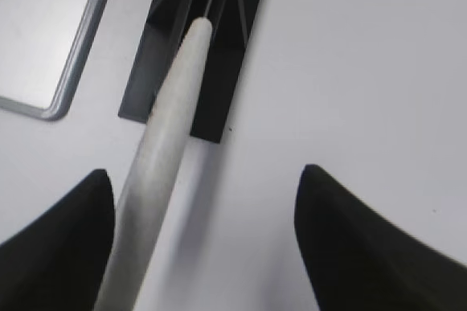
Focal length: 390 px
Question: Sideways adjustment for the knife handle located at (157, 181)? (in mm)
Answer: Something like 18 mm to the left.

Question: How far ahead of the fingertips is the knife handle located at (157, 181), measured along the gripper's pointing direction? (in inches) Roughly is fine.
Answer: About 1 in.

